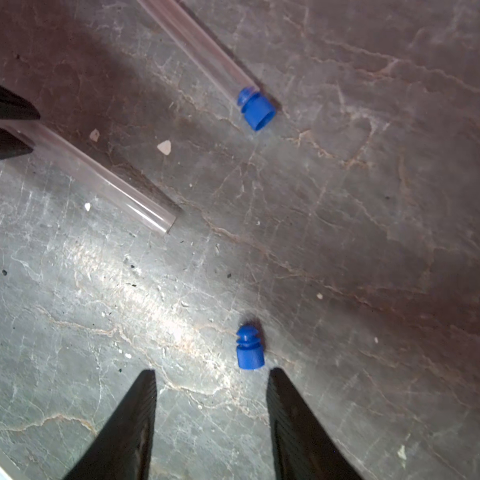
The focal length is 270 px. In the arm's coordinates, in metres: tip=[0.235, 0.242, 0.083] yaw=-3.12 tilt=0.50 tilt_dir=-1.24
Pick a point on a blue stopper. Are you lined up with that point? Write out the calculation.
Blue stopper: at (249, 344)
Going straight down, the gripper lands at: (230, 324)
Error right in the image ~ 0.012 m
Error up in the image ~ -0.006 m
Image right, in the arm's axes = (cos(yaw), sin(yaw)) = (cos(-3.12), sin(-3.12)) = (-1.000, -0.022)
Image up, in the arm's axes = (-sin(yaw), cos(yaw)) = (0.022, -1.000)
Move = error right * image right + error up * image up = 0.012 * (-1.000, -0.022) + (-0.006) * (0.022, -1.000) = (-0.012, 0.006) m
Target = tip + move = (0.235, 0.242) + (-0.012, 0.006) = (0.223, 0.248) m
Length of the move = sqrt((-0.012)**2 + 0.006**2) = 0.013 m
Lined up (within 0.02 m)? 0.013 < 0.02, so yes
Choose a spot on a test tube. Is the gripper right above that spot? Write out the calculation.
Test tube: at (214, 65)
Going straight down, the gripper lands at: (230, 324)
Error right in the image ~ -0.010 m
Error up in the image ~ 0.146 m
Image right, in the arm's axes = (cos(yaw), sin(yaw)) = (cos(-3.12), sin(-3.12)) = (-1.000, -0.022)
Image up, in the arm's axes = (-sin(yaw), cos(yaw)) = (0.022, -1.000)
Move = error right * image right + error up * image up = -0.010 * (-1.000, -0.022) + 0.146 * (0.022, -1.000) = (0.013, -0.146) m
Target = tip + move = (0.235, 0.242) + (0.013, -0.146) = (0.248, 0.096) m
Length of the move = sqrt(0.013**2 + (-0.146)**2) = 0.147 m
Lined up (within 0.02 m)? 0.147 >= 0.02, so no
